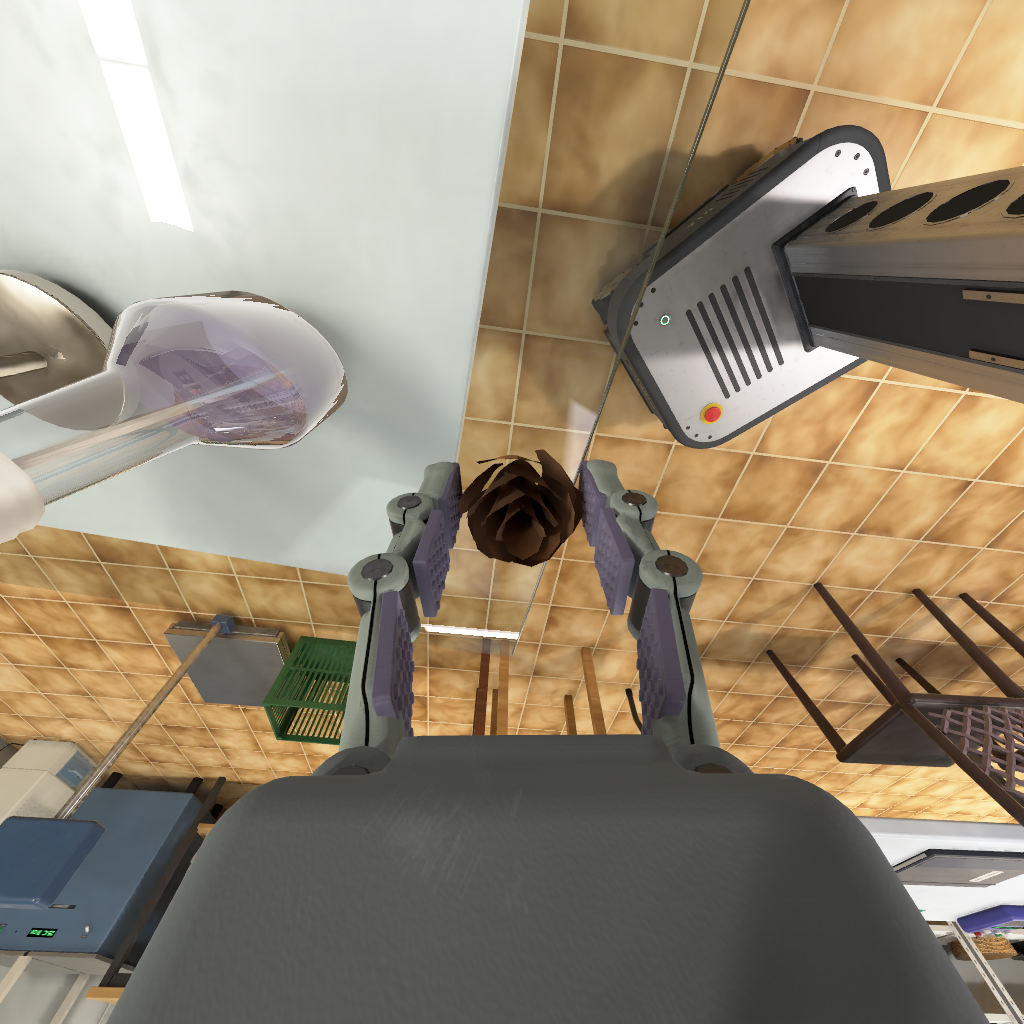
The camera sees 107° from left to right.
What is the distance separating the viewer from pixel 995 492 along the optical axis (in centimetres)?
120.4

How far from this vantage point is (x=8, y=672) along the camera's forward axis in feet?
5.94

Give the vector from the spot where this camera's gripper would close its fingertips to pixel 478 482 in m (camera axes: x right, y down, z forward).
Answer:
(-0.017, -0.010, 0.008)

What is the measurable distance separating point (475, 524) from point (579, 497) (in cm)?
4.2

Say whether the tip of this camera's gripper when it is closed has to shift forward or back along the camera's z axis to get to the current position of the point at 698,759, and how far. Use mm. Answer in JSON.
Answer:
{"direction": "back", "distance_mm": 82}

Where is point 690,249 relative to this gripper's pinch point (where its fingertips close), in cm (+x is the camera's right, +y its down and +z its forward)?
(30.9, -45.8, 51.7)

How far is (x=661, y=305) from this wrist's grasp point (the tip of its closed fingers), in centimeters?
73.8

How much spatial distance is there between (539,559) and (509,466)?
0.04 m

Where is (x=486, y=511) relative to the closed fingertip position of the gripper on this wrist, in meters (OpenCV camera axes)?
(-0.013, 0.001, 0.009)

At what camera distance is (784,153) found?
2.076 ft

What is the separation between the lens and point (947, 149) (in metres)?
0.76

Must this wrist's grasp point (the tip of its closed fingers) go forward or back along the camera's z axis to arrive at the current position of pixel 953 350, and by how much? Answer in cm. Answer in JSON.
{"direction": "forward", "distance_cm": 32.5}

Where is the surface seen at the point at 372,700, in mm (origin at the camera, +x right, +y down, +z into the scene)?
(-25, 34, 68)

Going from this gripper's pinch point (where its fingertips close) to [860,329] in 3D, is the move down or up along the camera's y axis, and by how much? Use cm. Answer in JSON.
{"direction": "up", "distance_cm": 28.5}

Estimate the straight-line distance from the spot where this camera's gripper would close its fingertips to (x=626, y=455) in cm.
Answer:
107.7

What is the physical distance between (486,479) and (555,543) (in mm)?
44

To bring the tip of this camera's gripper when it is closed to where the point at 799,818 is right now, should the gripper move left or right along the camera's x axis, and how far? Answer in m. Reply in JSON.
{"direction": "right", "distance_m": 0.028}

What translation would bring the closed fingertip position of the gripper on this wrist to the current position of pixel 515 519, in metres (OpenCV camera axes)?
(-0.002, 0.004, 0.008)

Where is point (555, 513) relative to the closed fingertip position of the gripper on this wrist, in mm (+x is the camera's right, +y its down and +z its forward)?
(13, 2, 0)

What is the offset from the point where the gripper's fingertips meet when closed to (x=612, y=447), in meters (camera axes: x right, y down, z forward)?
(0.300, -0.193, 0.992)
